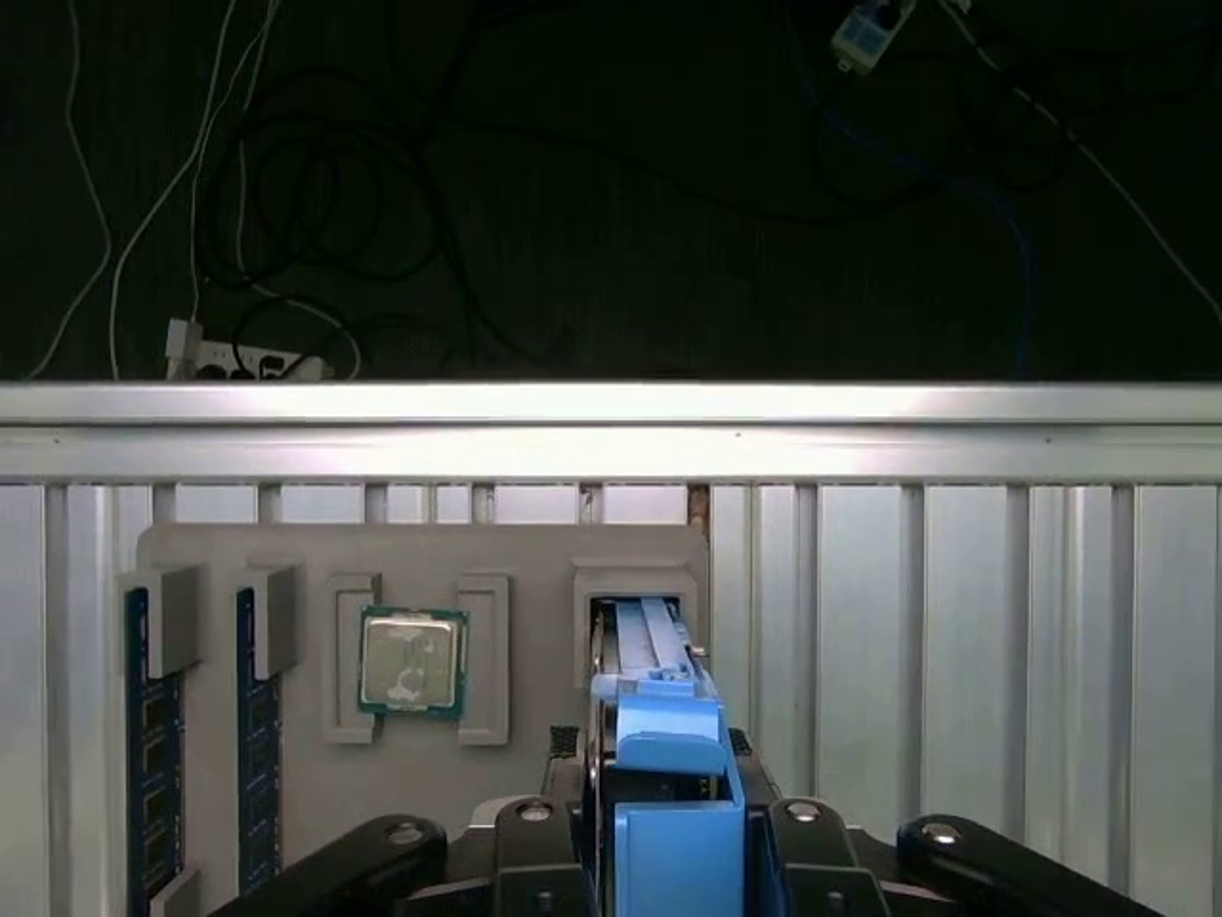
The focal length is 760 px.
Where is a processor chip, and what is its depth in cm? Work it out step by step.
Location: (415, 661)
Edge pixels: (360, 660), (465, 663)
Size in the image = √((465 − 360)² + (663 − 660)²) = 105 px
Real size ≈ 3.6 cm
Distance = focal length × real size / size in the image = 760 × 3.6 / 105 = 26.1 cm
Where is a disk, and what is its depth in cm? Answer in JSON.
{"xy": [653, 665], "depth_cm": 17.2}
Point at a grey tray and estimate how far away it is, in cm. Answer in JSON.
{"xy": [518, 554], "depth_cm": 27.1}
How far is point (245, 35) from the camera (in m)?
1.11
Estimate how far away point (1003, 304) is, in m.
1.13
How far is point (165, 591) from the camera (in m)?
0.25
